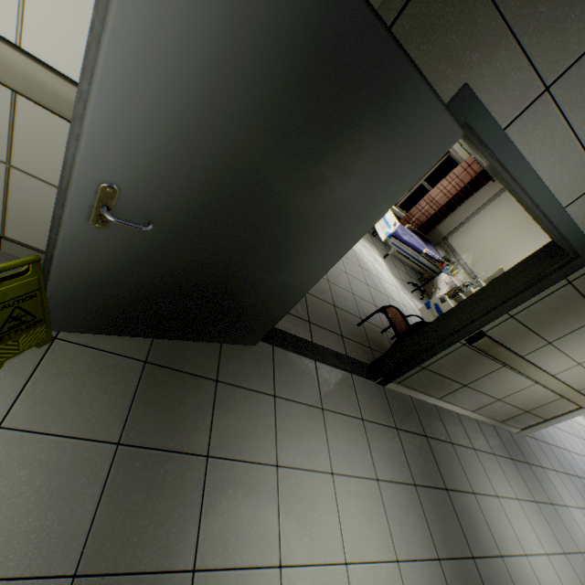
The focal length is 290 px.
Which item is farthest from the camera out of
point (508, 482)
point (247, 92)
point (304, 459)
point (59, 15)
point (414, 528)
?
point (508, 482)

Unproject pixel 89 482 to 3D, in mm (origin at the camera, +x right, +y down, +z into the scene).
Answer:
(-957, 893, 1377)

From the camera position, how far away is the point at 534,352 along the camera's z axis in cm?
314

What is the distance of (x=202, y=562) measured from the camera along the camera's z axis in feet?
4.72

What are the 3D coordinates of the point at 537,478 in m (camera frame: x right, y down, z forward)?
(3.53, 2.68, 4.22)

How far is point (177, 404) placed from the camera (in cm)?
185

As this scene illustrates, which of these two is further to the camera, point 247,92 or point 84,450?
point 84,450

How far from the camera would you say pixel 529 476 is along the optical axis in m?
4.12

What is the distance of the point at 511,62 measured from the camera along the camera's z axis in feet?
4.43

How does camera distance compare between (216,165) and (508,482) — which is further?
(508,482)

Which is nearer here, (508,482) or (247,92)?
(247,92)

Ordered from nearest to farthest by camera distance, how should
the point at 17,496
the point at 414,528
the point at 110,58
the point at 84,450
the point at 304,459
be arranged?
the point at 110,58, the point at 17,496, the point at 84,450, the point at 304,459, the point at 414,528

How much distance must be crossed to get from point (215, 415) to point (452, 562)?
2.29 meters

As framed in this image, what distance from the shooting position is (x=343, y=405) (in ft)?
9.04

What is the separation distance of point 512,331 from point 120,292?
3.34 metres

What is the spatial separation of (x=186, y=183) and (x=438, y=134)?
3.94 ft

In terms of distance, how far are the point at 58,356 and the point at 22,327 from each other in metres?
0.28

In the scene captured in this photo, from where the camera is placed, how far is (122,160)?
3.56ft

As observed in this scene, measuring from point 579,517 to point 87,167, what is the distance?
272 inches

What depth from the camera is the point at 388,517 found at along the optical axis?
7.39ft

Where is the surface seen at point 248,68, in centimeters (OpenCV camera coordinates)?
(-15, -75, 98)

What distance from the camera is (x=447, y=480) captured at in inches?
117

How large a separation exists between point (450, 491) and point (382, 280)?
354 cm
